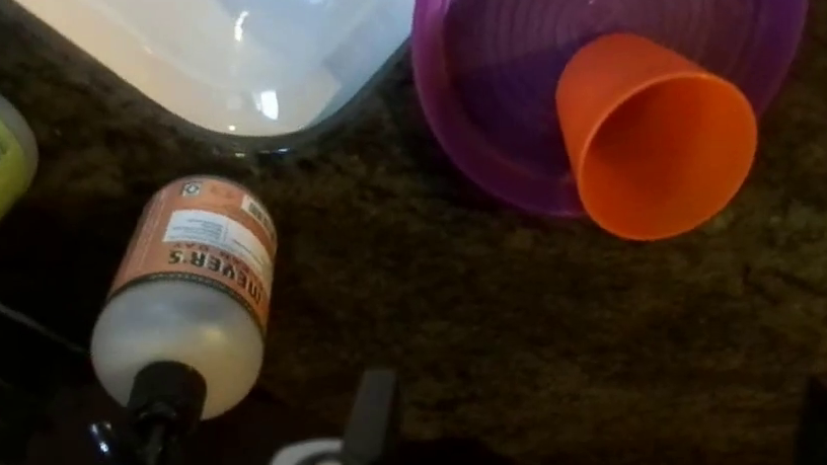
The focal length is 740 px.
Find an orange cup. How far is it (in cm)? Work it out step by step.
Position in the image: (656, 119)
Opposite edges: (557, 96), (735, 192)
Span in the image = √((735 − 557)² + (192 − 96)²) = 202 px
Real span ≈ 9.4 cm
Distance from the camera = focal length × real span ÷ span in the image = 740 × 9.4 ÷ 202 = 34.4 cm
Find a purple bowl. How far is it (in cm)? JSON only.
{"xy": [512, 7], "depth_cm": 35.2}
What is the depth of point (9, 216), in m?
0.38
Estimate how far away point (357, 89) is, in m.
0.38
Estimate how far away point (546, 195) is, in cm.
39.9
